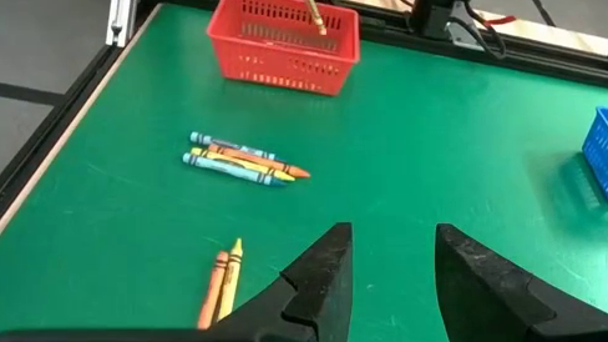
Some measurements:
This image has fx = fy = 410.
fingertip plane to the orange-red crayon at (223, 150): 250 mm.
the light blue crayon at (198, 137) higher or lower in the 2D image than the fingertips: Higher.
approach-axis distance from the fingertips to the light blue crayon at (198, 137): 258 mm.
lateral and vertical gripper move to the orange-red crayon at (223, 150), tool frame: Left 135 mm, down 50 mm.
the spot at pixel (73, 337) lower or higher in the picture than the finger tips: Lower.
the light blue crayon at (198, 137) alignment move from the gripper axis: Left 159 mm, down 41 mm.
